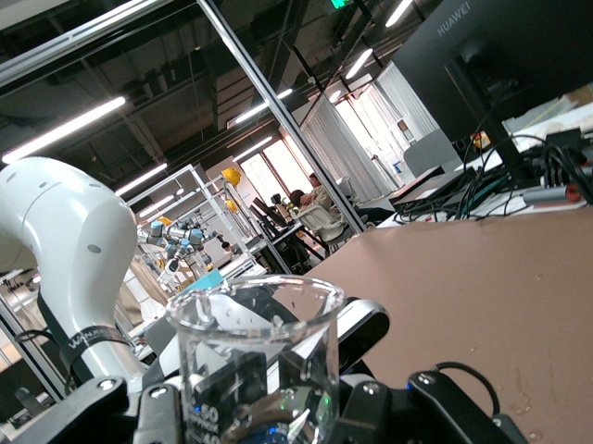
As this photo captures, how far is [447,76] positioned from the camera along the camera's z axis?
3.010 feet

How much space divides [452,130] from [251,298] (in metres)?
1.07

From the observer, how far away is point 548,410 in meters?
0.29

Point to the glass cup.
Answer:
[255,356]

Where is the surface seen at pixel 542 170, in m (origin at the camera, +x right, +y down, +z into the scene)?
(0.526, -0.114, 0.767)

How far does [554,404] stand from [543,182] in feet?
1.67

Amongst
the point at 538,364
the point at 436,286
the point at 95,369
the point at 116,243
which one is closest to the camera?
the point at 95,369

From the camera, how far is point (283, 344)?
0.312 ft

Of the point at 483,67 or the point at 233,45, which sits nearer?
the point at 483,67

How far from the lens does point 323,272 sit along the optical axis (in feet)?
3.87

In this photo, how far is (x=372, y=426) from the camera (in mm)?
93

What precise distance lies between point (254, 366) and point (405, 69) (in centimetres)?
112.5

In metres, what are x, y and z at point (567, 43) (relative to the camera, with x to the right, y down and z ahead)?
(0.494, -0.332, 0.653)

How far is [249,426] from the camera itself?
92 mm

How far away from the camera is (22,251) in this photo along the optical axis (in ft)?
1.46

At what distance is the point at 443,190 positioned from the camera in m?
1.05

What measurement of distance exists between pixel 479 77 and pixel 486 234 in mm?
407

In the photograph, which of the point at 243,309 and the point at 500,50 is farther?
the point at 500,50
